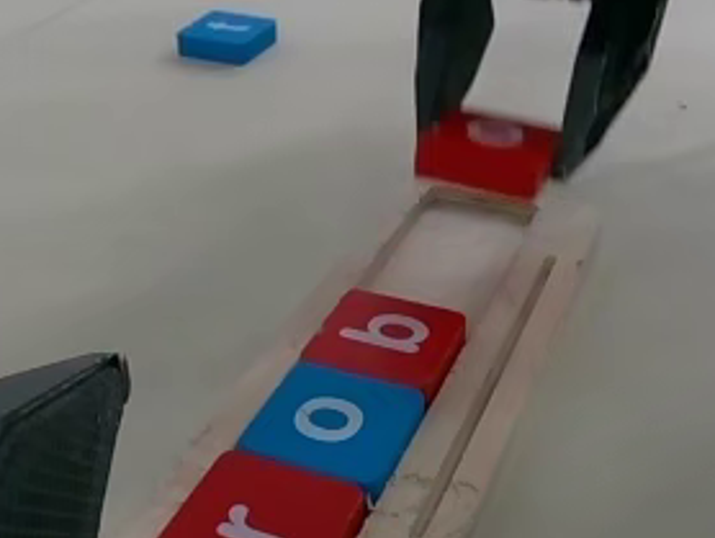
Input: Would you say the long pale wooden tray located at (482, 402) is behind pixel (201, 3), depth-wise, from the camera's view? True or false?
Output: False
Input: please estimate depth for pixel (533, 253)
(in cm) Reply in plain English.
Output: The camera is separated from pixel (533, 253) by 26.2 cm.
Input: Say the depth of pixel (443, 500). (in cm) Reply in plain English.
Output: The z-distance from the camera to pixel (443, 500) is 18.5 cm.
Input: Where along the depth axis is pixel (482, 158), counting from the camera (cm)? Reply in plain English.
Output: The estimated depth of pixel (482, 158) from the camera is 27.5 cm.
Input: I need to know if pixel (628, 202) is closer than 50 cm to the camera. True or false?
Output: True
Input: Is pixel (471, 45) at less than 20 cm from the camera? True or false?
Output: False
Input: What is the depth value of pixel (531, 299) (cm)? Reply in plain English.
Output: Pixel (531, 299) has a depth from the camera of 24.8 cm.
